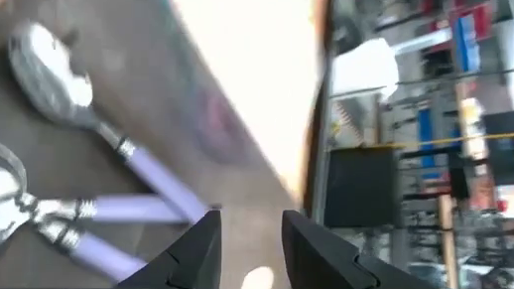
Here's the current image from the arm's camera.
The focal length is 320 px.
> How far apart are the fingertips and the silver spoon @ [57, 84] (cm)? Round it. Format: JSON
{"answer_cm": 13}
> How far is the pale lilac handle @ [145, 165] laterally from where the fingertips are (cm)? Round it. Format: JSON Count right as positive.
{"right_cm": -7}
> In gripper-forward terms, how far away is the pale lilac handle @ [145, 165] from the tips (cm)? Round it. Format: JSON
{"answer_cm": 11}
